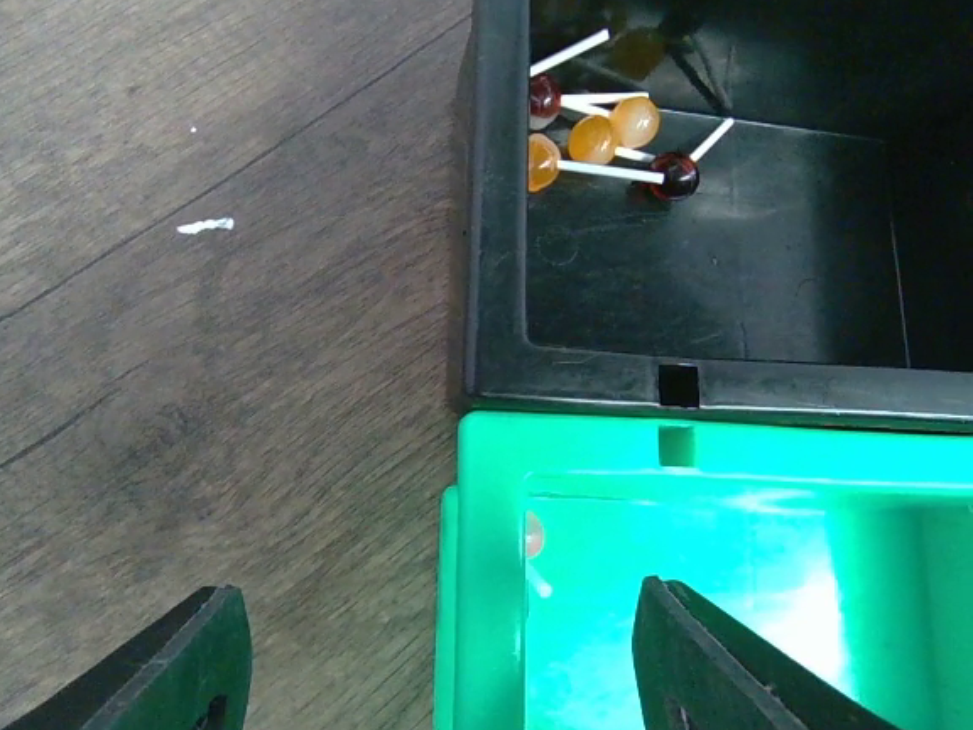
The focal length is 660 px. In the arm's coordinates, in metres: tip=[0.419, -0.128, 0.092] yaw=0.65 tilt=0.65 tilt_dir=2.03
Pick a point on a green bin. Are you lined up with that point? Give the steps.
Green bin: at (828, 538)
Where the gripper would land, going straight down: (442, 623)
Offset right in the image ≈ 0.125 m
Offset up in the image ≈ 0.009 m
Image right, in the arm's axes = (cos(yaw), sin(yaw)) = (cos(0.65), sin(0.65)) = (0.796, 0.605)
Image up, in the arm's axes = (-sin(yaw), cos(yaw)) = (-0.605, 0.796)
Move = offset right · image right + offset up · image up = 0.125 · (0.796, 0.605) + 0.009 · (-0.605, 0.796) = (0.094, 0.083) m
Goal = tip + move = (0.419, -0.128) + (0.094, 0.083) = (0.513, -0.045) m
Distance to move = √(0.094² + 0.083²) = 0.125 m
Lined up (within 0.02 m)? 0.125 ≥ 0.02, so no
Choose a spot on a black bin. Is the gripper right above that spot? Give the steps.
Black bin: at (794, 293)
Where the gripper would land, going straight down: (442, 623)
Offset right in the image ≈ 0.122 m
Offset up in the image ≈ 0.083 m
Image right, in the arm's axes = (cos(yaw), sin(yaw)) = (cos(0.65), sin(0.65)) = (0.796, 0.605)
Image up, in the arm's axes = (-sin(yaw), cos(yaw)) = (-0.605, 0.796)
Move = offset right · image right + offset up · image up = 0.122 · (0.796, 0.605) + 0.083 · (-0.605, 0.796) = (0.047, 0.140) m
Goal = tip + move = (0.419, -0.128) + (0.047, 0.140) = (0.466, 0.012) m
Distance to move = √(0.047² + 0.140²) = 0.148 m
Lined up (within 0.02 m)? 0.148 ≥ 0.02, so no
